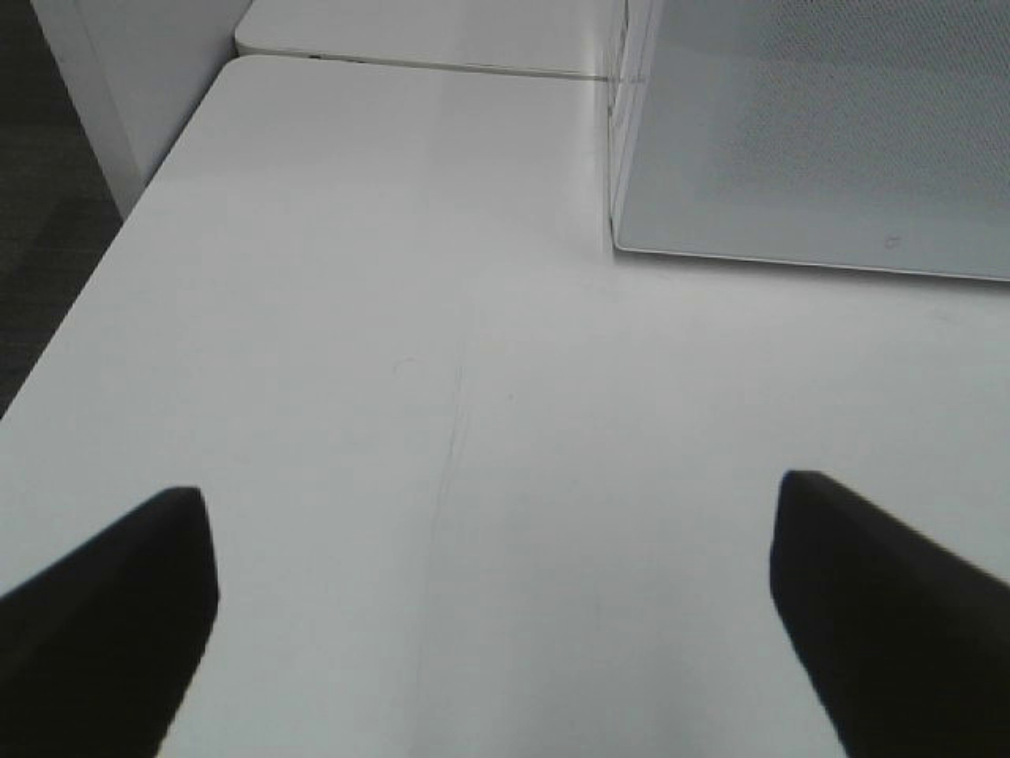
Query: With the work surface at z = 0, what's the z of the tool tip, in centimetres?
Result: 25.4cm
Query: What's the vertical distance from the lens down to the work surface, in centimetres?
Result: 36.4cm
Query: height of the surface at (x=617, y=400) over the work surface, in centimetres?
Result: 0.0cm
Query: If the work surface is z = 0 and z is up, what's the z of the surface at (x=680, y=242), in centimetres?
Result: 2.5cm
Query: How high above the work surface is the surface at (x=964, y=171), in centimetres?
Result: 9.8cm
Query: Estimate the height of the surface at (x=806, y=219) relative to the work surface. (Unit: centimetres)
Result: 5.3cm
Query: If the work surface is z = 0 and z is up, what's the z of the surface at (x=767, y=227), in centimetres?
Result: 4.5cm
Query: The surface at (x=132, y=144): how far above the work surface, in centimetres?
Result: 3.1cm
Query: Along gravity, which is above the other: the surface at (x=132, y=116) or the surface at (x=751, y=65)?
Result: The surface at (x=751, y=65)
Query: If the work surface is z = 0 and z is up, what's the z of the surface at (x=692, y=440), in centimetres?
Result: 0.0cm
